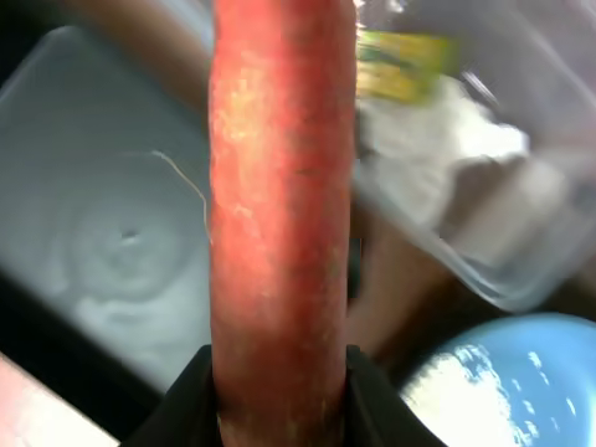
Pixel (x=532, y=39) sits 11 in from the camera.
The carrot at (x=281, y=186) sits 3 in from the camera.
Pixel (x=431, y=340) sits 12 in from the camera.
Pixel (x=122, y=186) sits 10 in from the camera.
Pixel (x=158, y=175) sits 11 in from the camera.
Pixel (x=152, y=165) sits 11 in from the camera.
